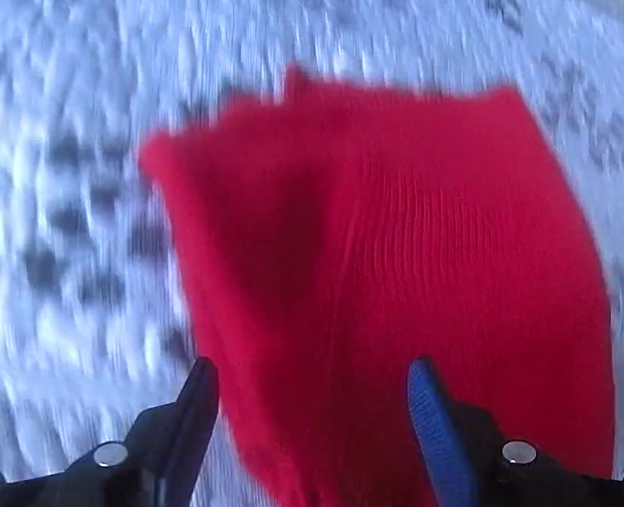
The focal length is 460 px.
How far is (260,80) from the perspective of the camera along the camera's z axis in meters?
0.27

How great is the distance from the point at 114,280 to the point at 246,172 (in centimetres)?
8.1

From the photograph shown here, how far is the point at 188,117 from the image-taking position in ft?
0.77

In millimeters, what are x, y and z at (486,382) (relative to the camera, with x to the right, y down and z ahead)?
(89, 66, 215)

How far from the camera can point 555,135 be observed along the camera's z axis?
36.9 cm

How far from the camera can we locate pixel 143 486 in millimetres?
69

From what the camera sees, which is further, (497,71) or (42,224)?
(497,71)

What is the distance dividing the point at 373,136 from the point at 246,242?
109 mm

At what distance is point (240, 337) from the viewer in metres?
0.18

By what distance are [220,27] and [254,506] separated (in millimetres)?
278

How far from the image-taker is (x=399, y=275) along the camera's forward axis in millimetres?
219

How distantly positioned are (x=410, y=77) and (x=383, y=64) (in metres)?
0.02

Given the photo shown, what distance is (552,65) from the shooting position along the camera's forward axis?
0.42 meters

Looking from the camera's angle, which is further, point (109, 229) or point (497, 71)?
point (497, 71)

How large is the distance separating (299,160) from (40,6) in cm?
20.1

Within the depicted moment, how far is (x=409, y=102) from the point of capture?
0.953 feet

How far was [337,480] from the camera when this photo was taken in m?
0.17

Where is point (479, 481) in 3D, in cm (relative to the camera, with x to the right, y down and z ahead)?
(3.0, 4.1, 7.2)

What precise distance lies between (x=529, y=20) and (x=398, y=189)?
38.2cm

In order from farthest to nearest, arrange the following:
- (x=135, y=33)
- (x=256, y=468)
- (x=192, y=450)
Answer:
(x=135, y=33), (x=256, y=468), (x=192, y=450)

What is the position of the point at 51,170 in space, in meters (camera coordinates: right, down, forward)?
(-0.123, -0.039, 0.189)

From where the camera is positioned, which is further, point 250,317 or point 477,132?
point 477,132

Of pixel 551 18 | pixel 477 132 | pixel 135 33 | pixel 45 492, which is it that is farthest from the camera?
pixel 551 18
